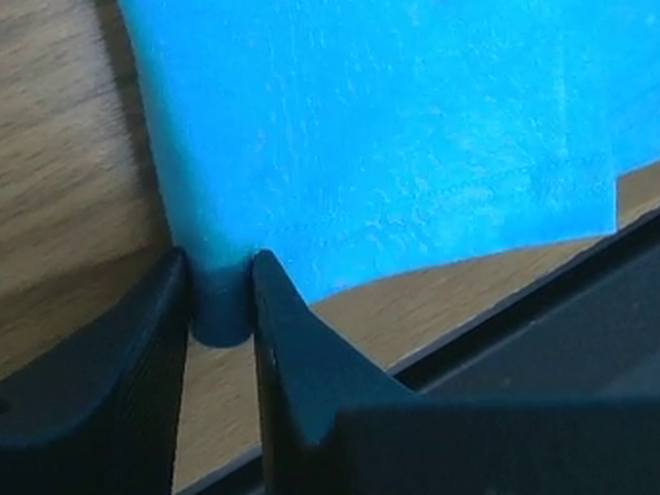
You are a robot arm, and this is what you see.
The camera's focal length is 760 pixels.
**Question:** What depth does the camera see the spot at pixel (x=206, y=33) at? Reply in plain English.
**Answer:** Approximately 0.131 m.

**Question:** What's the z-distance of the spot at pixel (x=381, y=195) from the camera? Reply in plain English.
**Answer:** 0.165 m or so.

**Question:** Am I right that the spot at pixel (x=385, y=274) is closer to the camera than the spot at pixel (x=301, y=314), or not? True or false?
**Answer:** False

